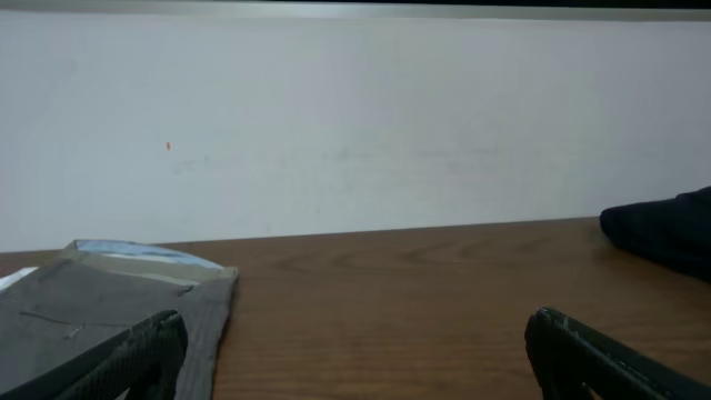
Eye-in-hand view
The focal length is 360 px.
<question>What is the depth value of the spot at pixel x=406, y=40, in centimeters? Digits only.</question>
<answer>55.6</answer>
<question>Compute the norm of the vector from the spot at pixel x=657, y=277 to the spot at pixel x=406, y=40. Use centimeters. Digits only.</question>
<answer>50.8</answer>
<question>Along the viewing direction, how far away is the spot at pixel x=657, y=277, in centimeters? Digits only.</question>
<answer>51.6</answer>
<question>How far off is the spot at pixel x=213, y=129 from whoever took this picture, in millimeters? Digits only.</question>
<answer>559</answer>
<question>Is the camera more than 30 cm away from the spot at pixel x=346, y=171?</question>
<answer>yes</answer>
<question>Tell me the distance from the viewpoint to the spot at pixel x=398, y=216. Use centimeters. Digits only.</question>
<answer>65.4</answer>
